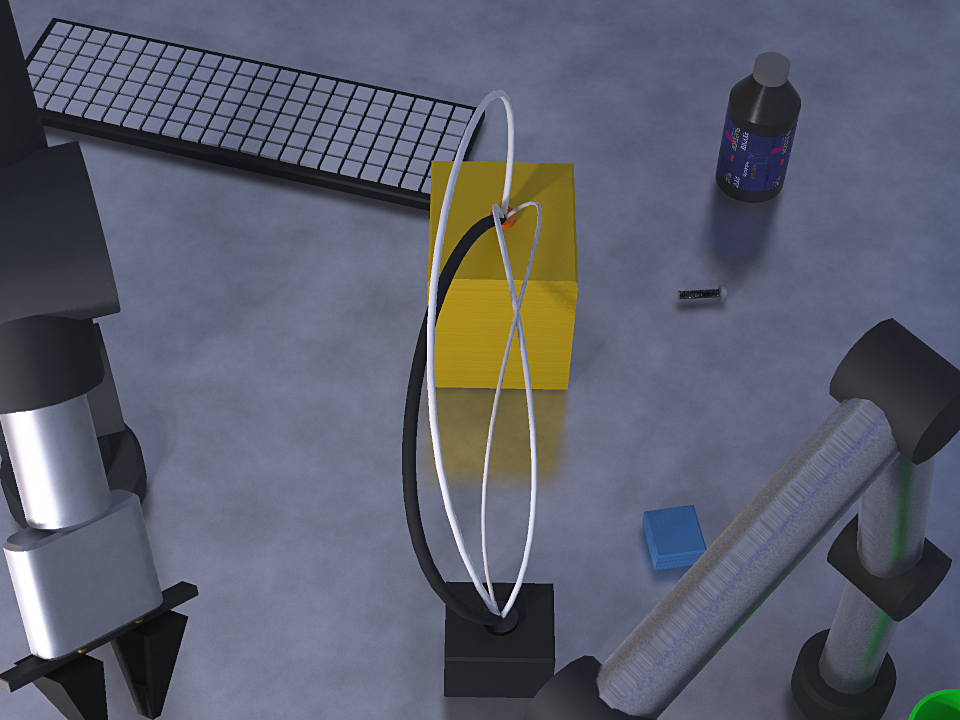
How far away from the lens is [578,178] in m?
1.617

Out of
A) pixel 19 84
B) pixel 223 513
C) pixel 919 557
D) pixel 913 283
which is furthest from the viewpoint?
pixel 913 283

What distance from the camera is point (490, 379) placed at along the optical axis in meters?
1.454

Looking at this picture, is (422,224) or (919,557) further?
(422,224)

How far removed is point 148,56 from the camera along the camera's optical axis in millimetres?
1680

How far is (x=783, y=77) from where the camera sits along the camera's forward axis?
4.949 feet

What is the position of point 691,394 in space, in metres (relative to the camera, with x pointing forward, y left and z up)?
(1.466, -0.175, -0.028)

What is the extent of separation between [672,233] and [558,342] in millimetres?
218

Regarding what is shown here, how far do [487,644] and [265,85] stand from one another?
0.645 metres

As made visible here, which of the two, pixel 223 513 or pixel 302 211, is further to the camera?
pixel 302 211

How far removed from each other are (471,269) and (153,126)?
414mm

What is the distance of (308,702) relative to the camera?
1.285m

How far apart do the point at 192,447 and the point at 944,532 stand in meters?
0.597

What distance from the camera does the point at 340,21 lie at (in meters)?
1.742

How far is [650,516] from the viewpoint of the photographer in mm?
1367

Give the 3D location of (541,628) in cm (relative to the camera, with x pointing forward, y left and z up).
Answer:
(126.1, -4.4, -19.1)

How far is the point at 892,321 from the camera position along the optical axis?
953 mm
